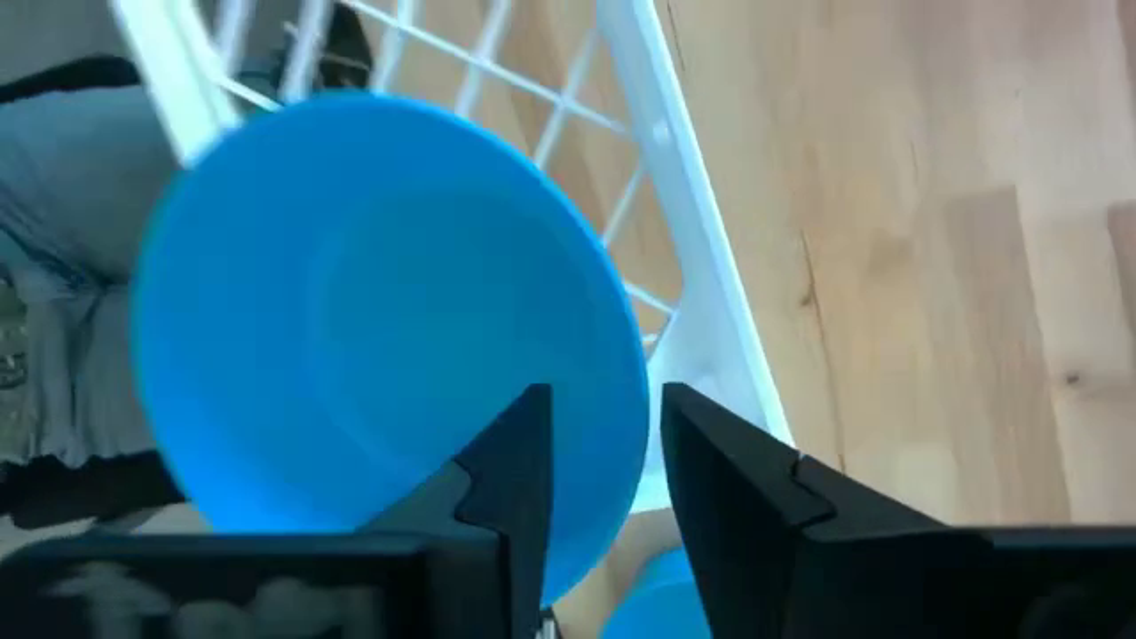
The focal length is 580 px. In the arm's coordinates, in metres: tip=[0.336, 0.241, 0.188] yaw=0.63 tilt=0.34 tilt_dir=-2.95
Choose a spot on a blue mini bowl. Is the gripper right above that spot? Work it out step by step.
Blue mini bowl: at (377, 283)
Spot straight below the gripper: (661, 348)
Offset right in the image ≈ -0.066 m
Offset up in the image ≈ 0.018 m
Image right, in the arm's axes = (cos(yaw), sin(yaw)) = (cos(0.63), sin(0.63)) = (0.808, 0.589)
Image up, in the arm's axes = (-sin(yaw), cos(yaw)) = (-0.589, 0.808)
Move = offset right * image right + offset up * image up = -0.066 * (0.808, 0.589) + 0.018 * (-0.589, 0.808) = (-0.064, -0.024) m
New position = tip + move = (0.336, 0.241) + (-0.064, -0.024) = (0.272, 0.217) m
Length of the move = sqrt((-0.064)^2 + (-0.024)^2) = 0.068 m
Lined up (within 0.02 m)? 0.068 >= 0.02, so no
